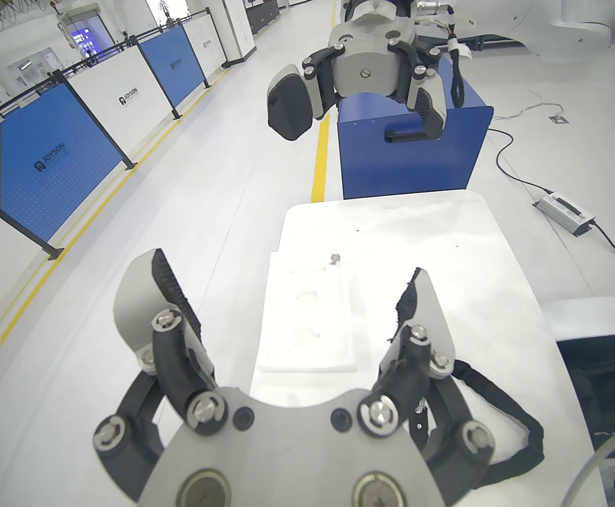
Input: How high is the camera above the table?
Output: approx. 51.4 centimeters
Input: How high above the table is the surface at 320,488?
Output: approx. 44.4 centimeters
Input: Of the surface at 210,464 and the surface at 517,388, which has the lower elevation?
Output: the surface at 517,388
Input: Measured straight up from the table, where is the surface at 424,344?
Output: approx. 42.4 centimeters
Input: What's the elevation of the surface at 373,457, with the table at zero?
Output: approx. 44.0 centimeters
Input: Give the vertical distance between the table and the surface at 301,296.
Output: approx. 2.9 centimeters
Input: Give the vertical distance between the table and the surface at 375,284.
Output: approx. 0.0 centimeters
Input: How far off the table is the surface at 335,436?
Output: approx. 44.1 centimeters
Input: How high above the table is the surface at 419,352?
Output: approx. 42.6 centimeters
